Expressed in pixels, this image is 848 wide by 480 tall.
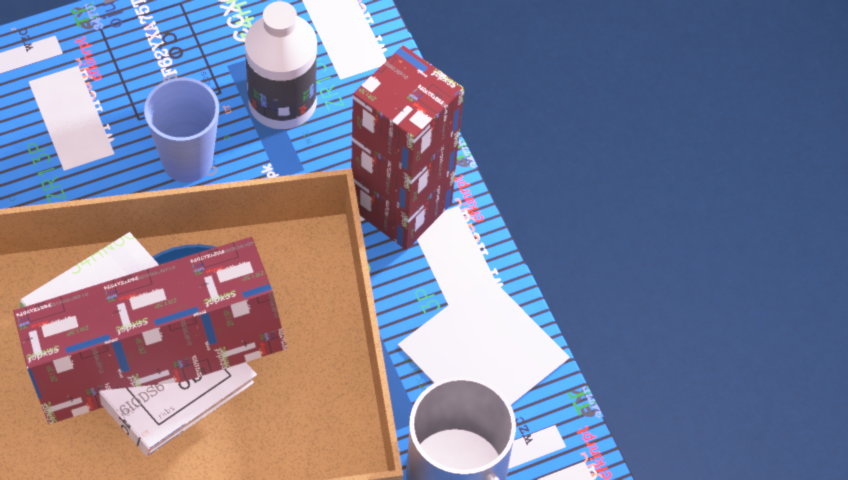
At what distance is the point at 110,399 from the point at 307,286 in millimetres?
227

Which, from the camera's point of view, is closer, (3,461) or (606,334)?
(3,461)

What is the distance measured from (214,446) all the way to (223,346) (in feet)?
0.325

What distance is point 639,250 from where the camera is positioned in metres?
3.033

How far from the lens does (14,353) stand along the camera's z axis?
6.188ft

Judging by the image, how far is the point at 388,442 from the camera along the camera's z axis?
1.807 metres

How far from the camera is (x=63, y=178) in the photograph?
6.492 feet

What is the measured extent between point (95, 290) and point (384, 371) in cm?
25.5

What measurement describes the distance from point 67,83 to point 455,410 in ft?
1.679

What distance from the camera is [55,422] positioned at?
1808 mm

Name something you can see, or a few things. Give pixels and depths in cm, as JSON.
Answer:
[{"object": "tile", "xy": [485, 343], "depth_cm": 191.0}, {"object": "bottle", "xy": [281, 68], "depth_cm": 192.8}]

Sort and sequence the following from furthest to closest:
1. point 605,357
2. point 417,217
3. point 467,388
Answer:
point 605,357
point 417,217
point 467,388

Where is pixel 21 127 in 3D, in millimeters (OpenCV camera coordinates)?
(-379, -106, 2004)

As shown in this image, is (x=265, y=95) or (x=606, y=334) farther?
(x=606, y=334)

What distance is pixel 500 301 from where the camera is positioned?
193.2 cm

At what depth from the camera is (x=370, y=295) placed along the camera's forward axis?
1.848 meters

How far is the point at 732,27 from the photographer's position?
322.8 cm

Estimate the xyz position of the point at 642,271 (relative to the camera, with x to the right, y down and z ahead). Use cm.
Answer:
(31.0, 4.5, 301.6)
